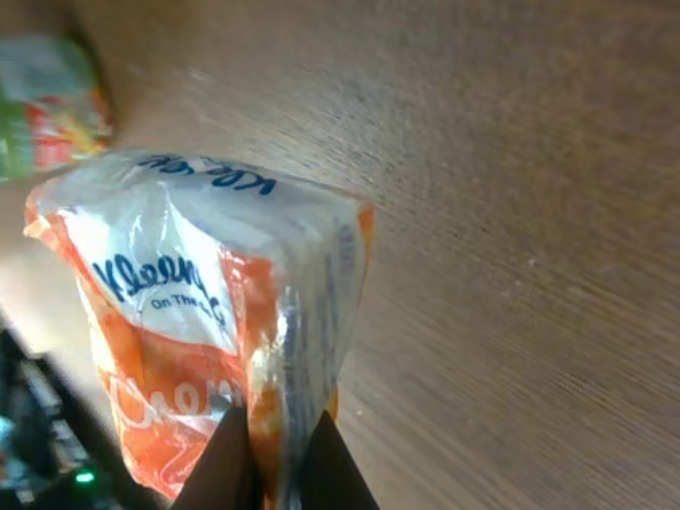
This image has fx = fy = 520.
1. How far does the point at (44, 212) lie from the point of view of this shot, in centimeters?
9.9 cm
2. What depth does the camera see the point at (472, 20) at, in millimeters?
123 mm
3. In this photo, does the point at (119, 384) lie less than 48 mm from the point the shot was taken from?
no
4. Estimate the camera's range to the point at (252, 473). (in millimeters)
77 mm
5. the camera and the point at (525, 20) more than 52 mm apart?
yes
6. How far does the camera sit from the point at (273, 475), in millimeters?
78 mm
